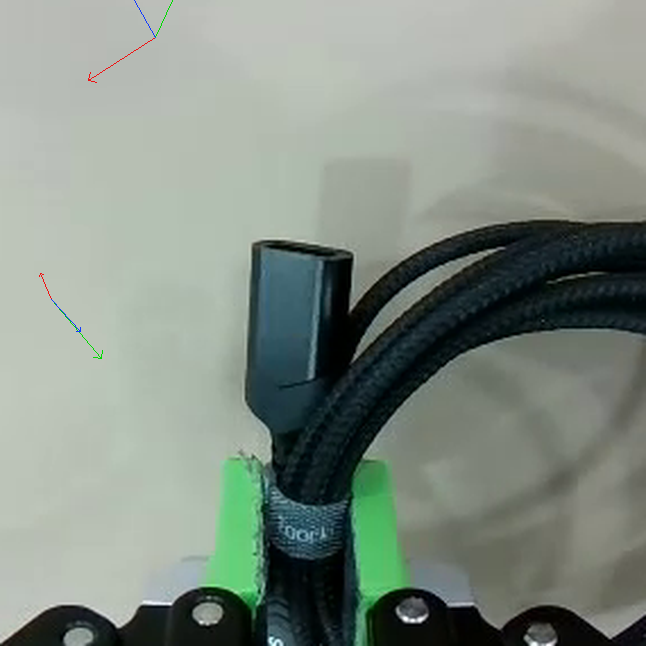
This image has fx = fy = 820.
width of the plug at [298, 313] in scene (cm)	1.6
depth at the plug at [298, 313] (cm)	13.1
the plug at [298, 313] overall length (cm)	3.4
